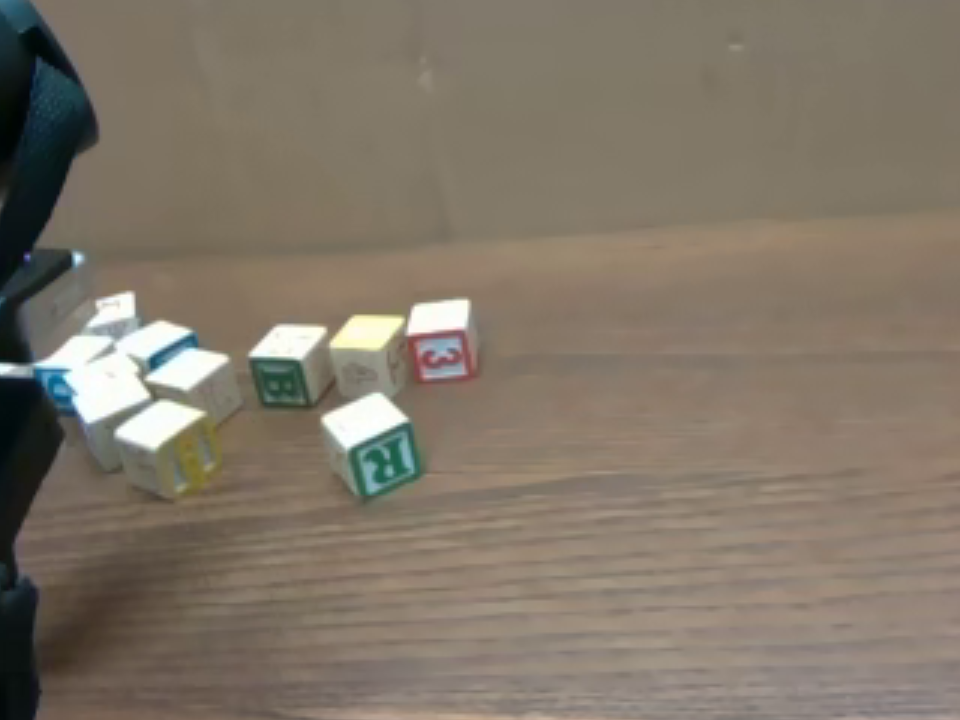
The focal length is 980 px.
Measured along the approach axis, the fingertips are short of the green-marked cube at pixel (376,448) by 265 millimetres.
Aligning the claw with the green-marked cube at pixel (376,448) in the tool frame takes 74 millimetres left and 168 millimetres down.
